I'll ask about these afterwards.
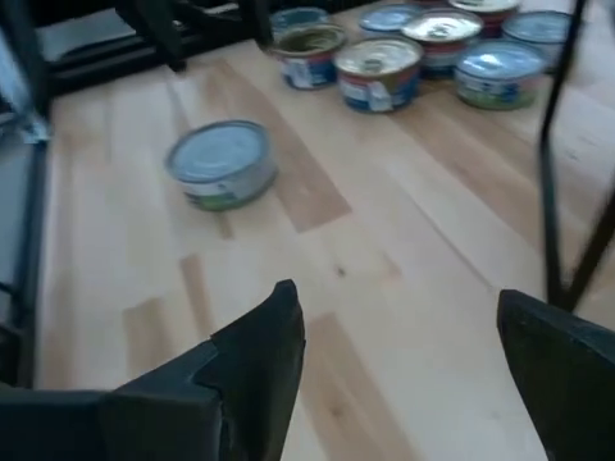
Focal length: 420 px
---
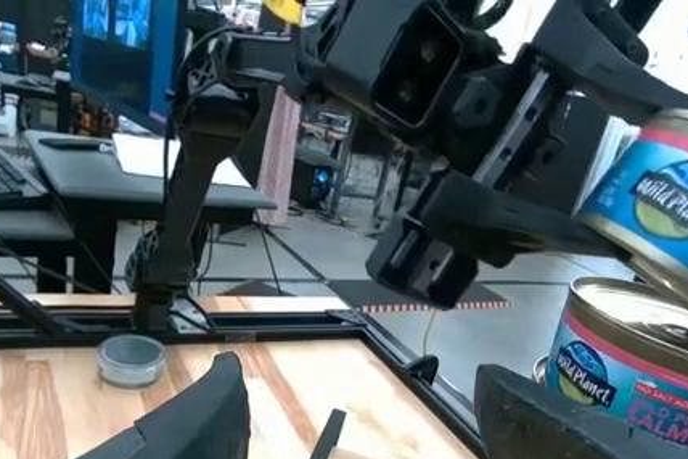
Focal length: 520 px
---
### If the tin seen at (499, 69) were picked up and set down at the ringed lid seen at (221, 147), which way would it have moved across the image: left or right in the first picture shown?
left

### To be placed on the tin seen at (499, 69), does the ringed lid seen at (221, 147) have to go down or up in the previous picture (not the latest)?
up

